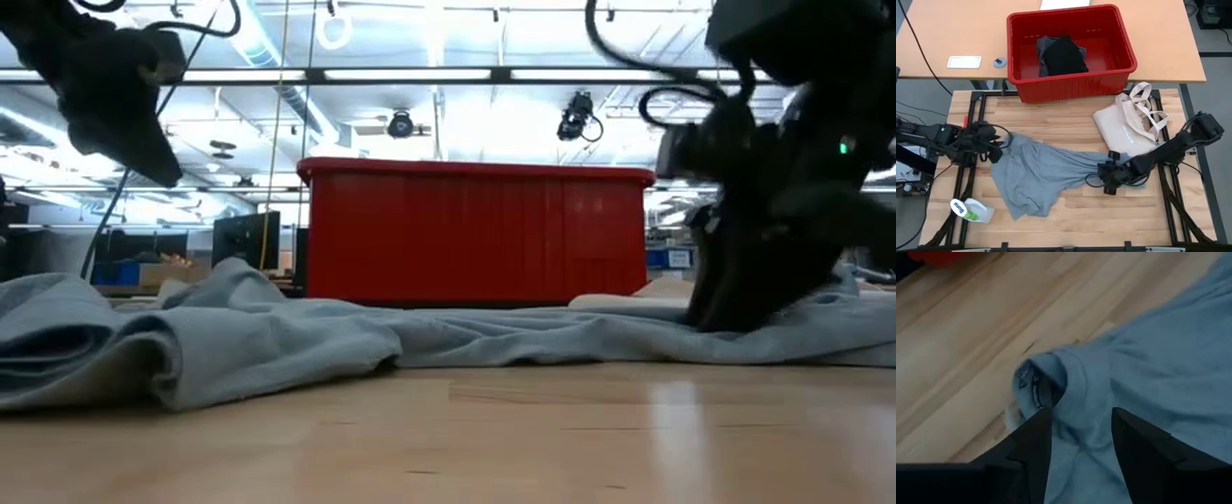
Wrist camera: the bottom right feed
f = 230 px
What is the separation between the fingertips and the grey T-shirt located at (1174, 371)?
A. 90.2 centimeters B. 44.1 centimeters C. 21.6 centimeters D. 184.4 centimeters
C
